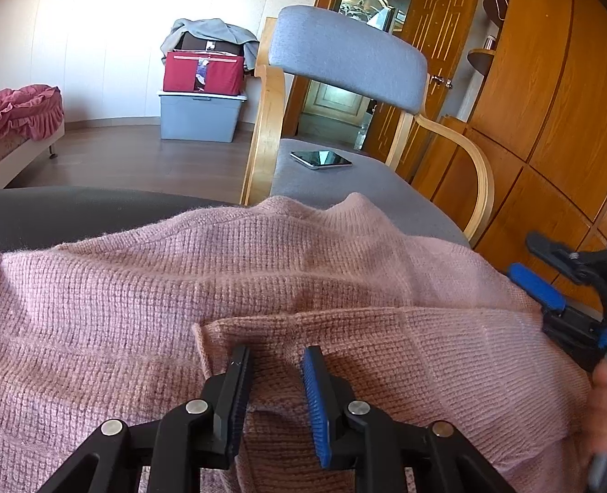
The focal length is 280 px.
Prompt: From where this photo was taken, how far away is pixel (308, 59)? Tell me briefly.
Response: Close to 0.630 metres.

Prompt: checking depth order, pixel (328, 114) or pixel (501, 318) nearer the camera? Answer in a sentence.
Response: Pixel (501, 318) is closer.

Prompt: Work out how far pixel (292, 432) is from the camera's viewpoint. Tell me briefly.
Response: Close to 0.095 metres.

Prompt: Tell me which of pixel (290, 109) and pixel (411, 112) sits nearer to the lens. Tell me briefly.
Response: Pixel (411, 112).

Prompt: Depth of pixel (140, 341) from the viewer? Tell me briefly.
Response: Somewhere near 0.108 metres.

Prompt: Estimate the real-world distance between pixel (501, 318) and pixel (140, 341). Answer in a sentence.
Response: My estimate is 0.256 metres.

